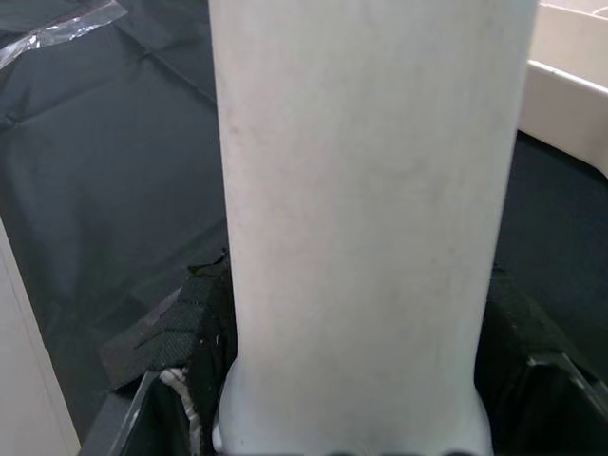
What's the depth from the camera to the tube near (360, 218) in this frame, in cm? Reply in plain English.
The photo places the tube near (360, 218) at a depth of 5.2 centimetres.
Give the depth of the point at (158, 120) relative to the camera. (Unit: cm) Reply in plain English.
The point at (158, 120) is at a depth of 28.5 centimetres.
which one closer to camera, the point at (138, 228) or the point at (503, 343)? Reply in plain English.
Of the point at (138, 228) and the point at (503, 343), nearest the camera position is the point at (503, 343).
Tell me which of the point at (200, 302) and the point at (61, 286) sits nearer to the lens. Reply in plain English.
In the comparison between the point at (200, 302) and the point at (61, 286), the closer to the camera is the point at (200, 302).
